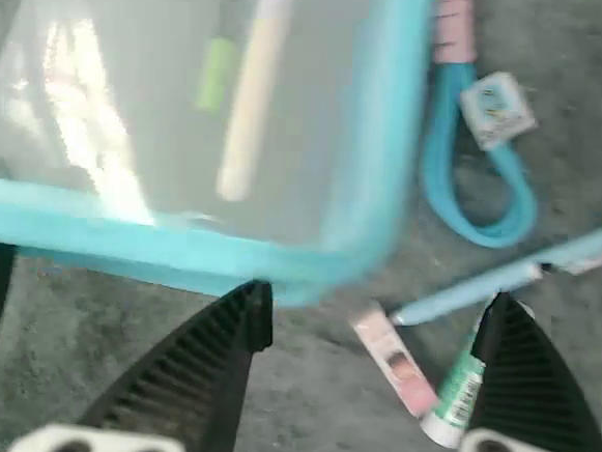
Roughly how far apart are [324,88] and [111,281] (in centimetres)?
15.1

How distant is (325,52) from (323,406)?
0.612 ft

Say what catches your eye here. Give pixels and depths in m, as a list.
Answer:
- small square tag (497,109): 0.234 m
- pale blue pen (510,274): 0.234 m
- cream stick (251,105): 0.230 m
- teal strap (489,201): 0.241 m
- green-and-white tube (457,394): 0.238 m

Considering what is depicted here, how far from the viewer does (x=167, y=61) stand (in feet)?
0.742

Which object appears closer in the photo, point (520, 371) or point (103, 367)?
point (520, 371)

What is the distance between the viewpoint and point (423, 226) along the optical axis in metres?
0.244

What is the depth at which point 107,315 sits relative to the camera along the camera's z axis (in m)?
0.256

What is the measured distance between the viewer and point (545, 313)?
0.244 meters

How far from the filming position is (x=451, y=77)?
9.07 inches

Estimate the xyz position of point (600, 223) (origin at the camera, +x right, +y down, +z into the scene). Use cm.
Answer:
(15.6, -0.1, 24.1)

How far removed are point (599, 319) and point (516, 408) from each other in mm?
197

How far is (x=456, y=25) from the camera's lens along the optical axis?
0.749 feet

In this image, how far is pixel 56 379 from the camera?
0.264 metres

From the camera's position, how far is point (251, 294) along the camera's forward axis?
0.123 metres

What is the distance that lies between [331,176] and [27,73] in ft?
0.512

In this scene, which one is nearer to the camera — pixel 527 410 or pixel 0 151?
pixel 527 410

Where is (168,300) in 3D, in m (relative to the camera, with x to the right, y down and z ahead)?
(-0.071, 0.040, 0.253)
